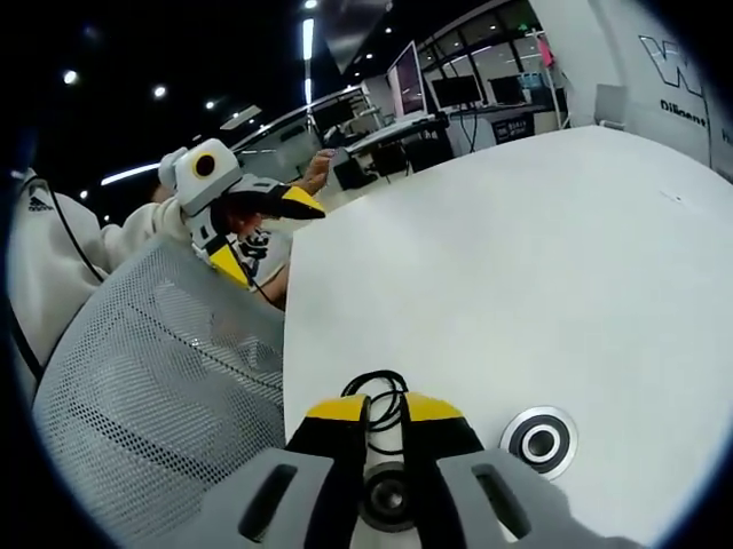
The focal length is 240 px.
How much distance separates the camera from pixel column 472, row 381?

Its depth is about 5.3 inches.

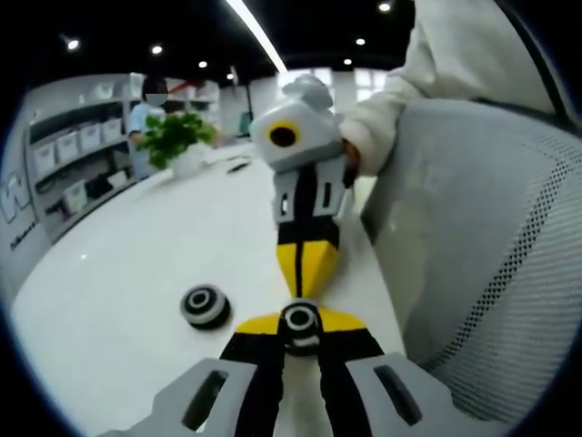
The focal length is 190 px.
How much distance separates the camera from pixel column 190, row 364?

Its depth is about 4.0 inches.

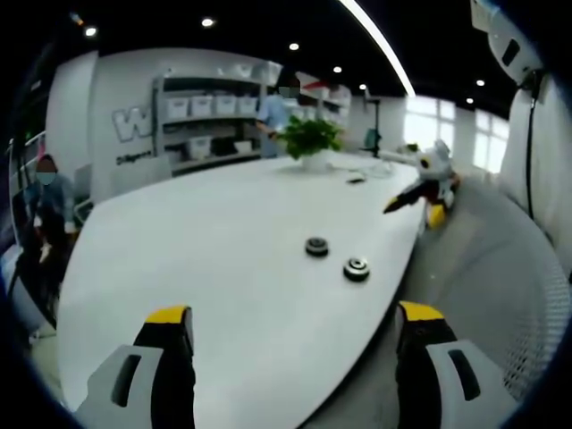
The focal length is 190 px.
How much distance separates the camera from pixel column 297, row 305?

Its depth is about 9.1 inches.

